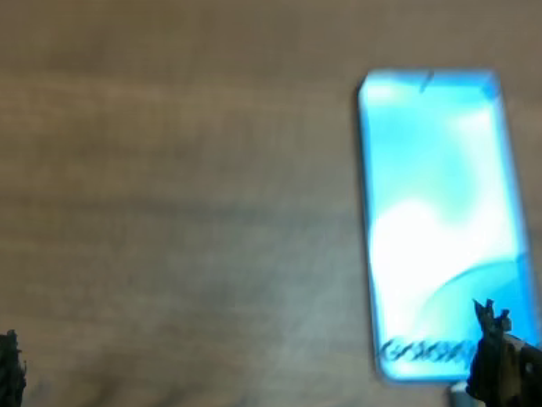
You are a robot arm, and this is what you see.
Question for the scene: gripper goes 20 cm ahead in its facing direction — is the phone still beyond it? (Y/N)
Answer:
N
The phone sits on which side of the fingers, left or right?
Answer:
Easy: right.
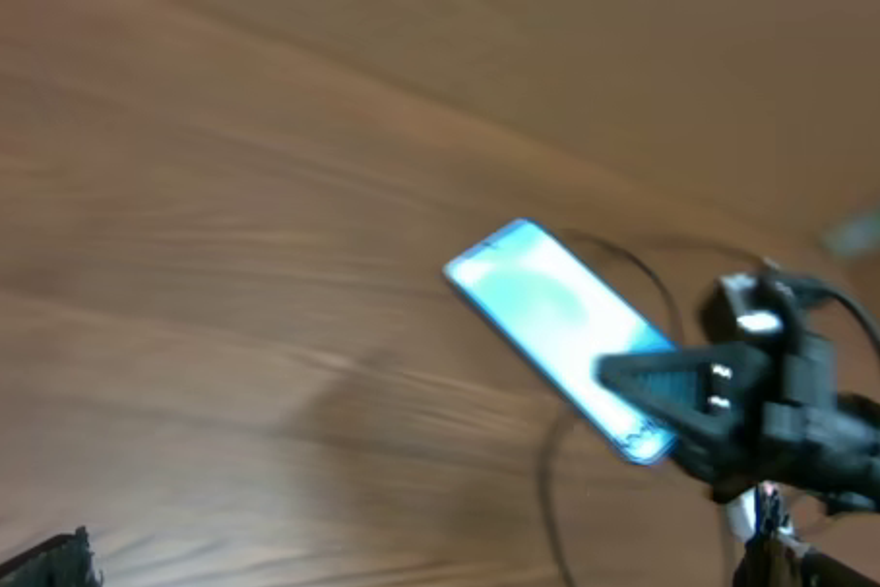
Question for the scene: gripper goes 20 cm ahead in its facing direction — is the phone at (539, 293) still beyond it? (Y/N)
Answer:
Y
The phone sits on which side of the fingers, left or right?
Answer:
Easy: right.
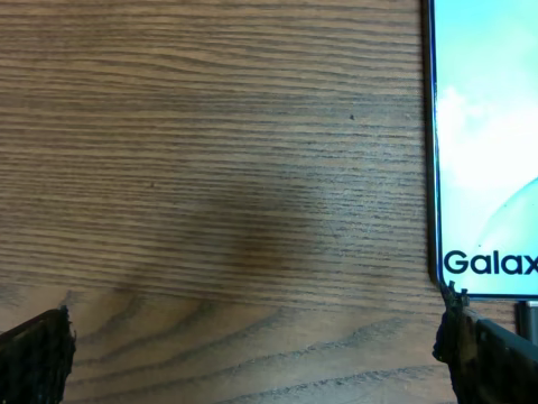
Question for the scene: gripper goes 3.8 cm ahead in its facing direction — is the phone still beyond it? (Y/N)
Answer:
Y
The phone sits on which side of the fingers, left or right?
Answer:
Easy: right.
